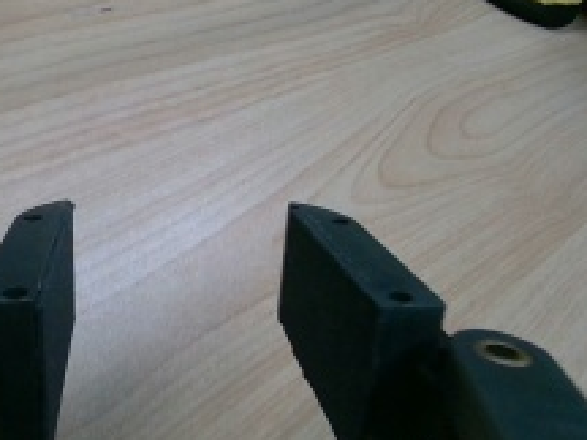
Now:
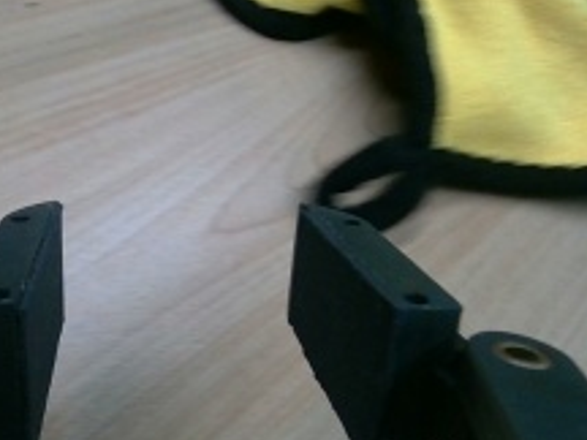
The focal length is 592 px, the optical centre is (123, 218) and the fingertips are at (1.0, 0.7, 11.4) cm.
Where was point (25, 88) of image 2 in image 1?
[104, 89]
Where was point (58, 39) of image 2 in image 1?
[133, 44]
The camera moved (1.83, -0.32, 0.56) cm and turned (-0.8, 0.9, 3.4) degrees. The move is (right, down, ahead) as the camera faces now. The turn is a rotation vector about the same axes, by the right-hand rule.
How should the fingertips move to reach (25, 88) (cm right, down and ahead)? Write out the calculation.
Same point in image 1: (104, 89)
Lens distortion: small
With the camera's turn undone = (104, 89) rotated by (0.8, -0.9, -3.4) degrees = (87, 82)
Shift in x = 87 - 25 = 62 px
Pixels from centre = 87 - 123 = -36 px
Depth = (focal length * move right - pixels from centre * move ahead) / shift = (592 * 1.83 - (-36) * 0.56) / 62 = (1083.36 - (-20.16)) / 62 = 1103.52 / 62 = 17.8 cm
Right of the camera = (x - centre x) * depth / focal length = (25 - 123) * 17.8 / 592 = -2.9 cm
Down from the camera = (y - centre y) * depth / focal length = (88 - 218) * 17.8 / 592 = -3.9 cm
From the fingertips = (right, down, depth) - fingertips = (-2.9, -3.9, 17.8) - (1.0, 0.7, 11.4) = (-3.9, -4.6, 6.4) cm
Would closing now pinch that exact spot? no
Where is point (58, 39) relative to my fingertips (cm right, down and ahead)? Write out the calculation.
Same point in image 1: (133, 44)
Lens distortion: small
With the camera's turn undone = (133, 44) rotated by (0.8, -0.9, -3.4) degrees = (113, 35)
Shift in x = 113 - 58 = 55 px
Pixels from centre = 113 - 123 = -10 px
Depth = (focal length * move right - pixels from centre * move ahead) / shift = (592 * 1.83 - (-10) * 0.56) / 55 = (1083.36 - (-5.6)) / 55 = 1088.96 / 55 = 19.8 cm
Right of the camera = (x - centre x) * depth / focal length = (58 - 123) * 19.8 / 592 = -2.2 cm
Down from the camera = (y - centre y) * depth / focal length = (39 - 218) * 19.8 / 592 = -6.0 cm
From the fingertips = (right, down, depth) - fingertips = (-2.2, -6.0, 19.8) - (1.0, 0.7, 11.4) = (-3.2, -6.7, 8.4) cm
Would closing now pinch that exact spot? no
